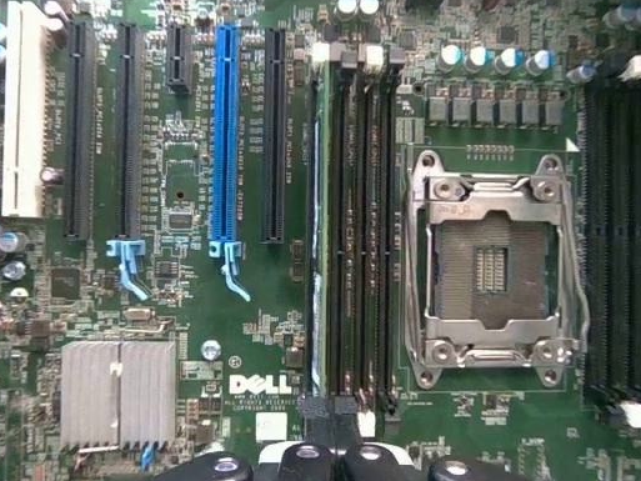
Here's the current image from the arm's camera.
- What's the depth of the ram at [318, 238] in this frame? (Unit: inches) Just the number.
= 8.3
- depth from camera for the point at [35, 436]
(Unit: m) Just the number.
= 0.205
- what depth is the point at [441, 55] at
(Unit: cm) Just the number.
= 21.5
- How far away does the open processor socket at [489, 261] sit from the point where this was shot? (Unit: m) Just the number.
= 0.221
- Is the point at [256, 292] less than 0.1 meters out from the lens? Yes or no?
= No.
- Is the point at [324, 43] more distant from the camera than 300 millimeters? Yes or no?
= No.
